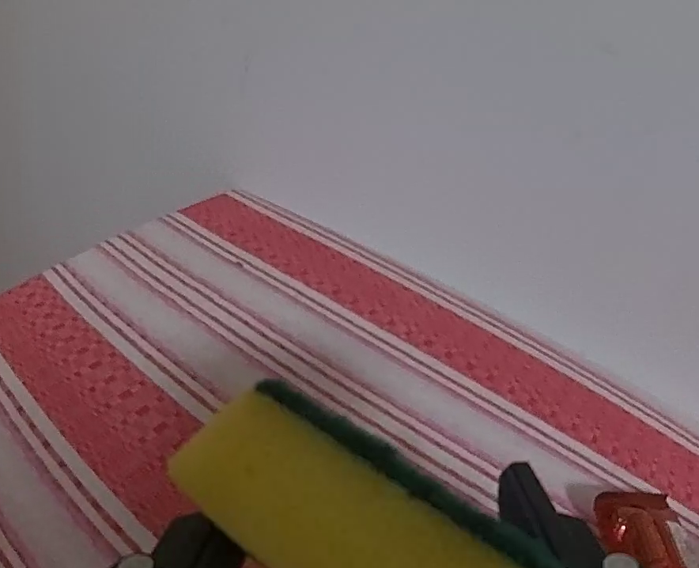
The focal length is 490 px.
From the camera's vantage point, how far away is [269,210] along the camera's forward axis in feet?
1.29

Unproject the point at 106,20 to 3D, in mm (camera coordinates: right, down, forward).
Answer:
(-264, -290, 424)

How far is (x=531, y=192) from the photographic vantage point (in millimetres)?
291

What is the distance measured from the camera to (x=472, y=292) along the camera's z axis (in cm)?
33.9

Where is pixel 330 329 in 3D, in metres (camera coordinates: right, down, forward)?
(-0.011, 0.026, 0.279)

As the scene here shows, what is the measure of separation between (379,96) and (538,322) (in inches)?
7.54

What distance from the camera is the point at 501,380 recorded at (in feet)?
0.88

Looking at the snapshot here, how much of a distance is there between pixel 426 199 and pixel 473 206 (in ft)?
0.11

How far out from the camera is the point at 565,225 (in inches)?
11.26

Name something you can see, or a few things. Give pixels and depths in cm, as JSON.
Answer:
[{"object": "red-and-white striped tablecloth", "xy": [76, 379], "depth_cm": 21.1}, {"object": "plain white wall", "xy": [471, 86], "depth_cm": 28.3}]

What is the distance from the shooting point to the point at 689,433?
0.26 m

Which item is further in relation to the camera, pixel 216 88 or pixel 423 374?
pixel 216 88

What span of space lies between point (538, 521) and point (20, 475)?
198 mm

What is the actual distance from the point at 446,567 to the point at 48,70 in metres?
0.69

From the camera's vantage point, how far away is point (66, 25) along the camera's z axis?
0.46 m

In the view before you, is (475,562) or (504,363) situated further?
(504,363)

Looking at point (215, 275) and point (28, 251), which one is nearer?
point (215, 275)

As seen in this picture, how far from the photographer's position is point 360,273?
336mm
